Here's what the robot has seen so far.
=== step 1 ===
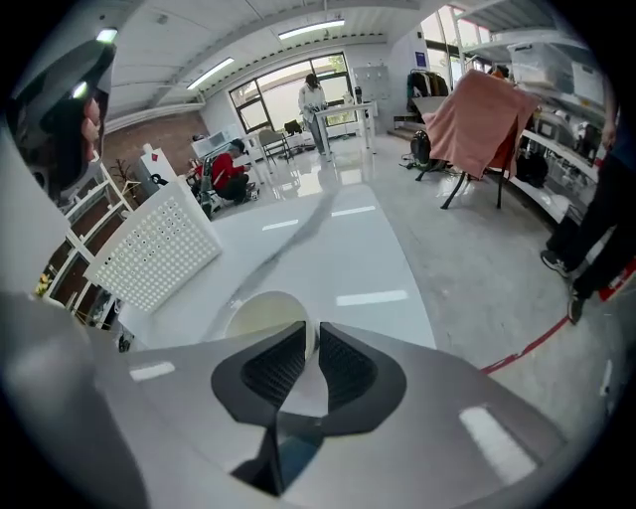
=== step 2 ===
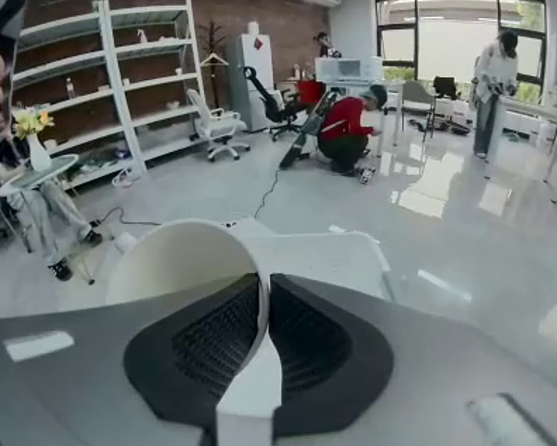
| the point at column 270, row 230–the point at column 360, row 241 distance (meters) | 1.07 |
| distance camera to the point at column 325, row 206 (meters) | 1.56 |
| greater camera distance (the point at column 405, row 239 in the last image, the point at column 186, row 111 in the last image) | point at column 186, row 111 in the last image |
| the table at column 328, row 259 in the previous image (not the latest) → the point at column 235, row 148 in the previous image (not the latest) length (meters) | 2.10 |
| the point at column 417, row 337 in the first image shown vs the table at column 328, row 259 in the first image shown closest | point at column 417, row 337 in the first image shown |
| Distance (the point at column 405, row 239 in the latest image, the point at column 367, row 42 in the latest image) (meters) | 4.79 |
